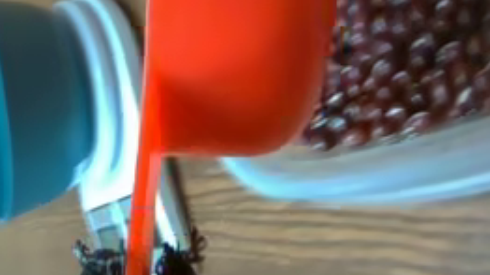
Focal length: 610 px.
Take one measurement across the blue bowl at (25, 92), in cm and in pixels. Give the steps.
True size: about 13.9 cm
Opposite edges: (10, 1), (45, 202)
Size in the image = sqrt((45 - 10)^2 + (202 - 1)^2) = 204 px
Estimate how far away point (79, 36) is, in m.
0.42
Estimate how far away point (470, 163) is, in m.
0.12
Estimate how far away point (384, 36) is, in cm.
17.5
